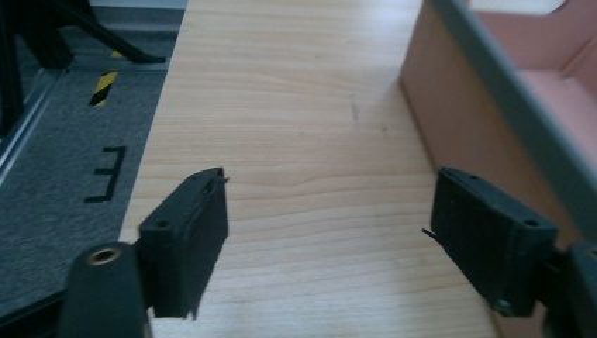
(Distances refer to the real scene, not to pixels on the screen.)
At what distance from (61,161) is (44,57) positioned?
43.7cm

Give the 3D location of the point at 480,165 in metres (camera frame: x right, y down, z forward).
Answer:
(0.099, -0.002, 0.165)

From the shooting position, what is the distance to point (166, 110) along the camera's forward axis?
227 millimetres

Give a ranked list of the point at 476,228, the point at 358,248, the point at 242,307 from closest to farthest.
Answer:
the point at 476,228 → the point at 242,307 → the point at 358,248

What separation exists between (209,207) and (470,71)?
0.161m

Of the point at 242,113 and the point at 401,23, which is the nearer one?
the point at 242,113

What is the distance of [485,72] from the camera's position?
0.146 m

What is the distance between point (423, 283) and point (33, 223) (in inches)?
39.48

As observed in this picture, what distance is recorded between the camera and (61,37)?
3.594ft

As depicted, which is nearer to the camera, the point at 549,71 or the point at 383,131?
the point at 383,131

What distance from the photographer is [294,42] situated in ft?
0.973

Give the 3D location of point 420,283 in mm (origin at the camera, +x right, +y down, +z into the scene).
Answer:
(66, 62, 165)

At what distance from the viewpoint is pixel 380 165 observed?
21.3 cm

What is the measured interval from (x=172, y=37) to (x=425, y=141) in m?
1.314

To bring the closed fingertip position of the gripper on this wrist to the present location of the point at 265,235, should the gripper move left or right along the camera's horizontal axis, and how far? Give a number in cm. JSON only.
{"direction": "left", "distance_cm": 2.8}

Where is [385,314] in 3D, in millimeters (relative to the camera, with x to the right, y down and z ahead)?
(44, 74, 154)

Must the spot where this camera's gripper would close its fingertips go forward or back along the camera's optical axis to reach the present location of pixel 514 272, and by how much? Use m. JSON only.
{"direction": "back", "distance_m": 0.045}

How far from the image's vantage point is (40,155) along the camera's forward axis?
36.32 inches

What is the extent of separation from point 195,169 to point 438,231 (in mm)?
152

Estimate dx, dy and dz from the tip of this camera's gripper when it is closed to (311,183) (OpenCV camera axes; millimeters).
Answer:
(-1, 2, 84)

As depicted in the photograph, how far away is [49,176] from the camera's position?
2.897 ft

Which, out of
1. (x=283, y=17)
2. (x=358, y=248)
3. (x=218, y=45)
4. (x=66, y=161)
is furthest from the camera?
(x=66, y=161)

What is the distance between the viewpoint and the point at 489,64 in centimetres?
14.4

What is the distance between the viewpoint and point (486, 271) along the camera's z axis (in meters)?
0.076

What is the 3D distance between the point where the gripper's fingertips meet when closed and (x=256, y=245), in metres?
0.074

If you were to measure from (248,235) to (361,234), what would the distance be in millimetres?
65

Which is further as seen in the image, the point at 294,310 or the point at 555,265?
the point at 294,310
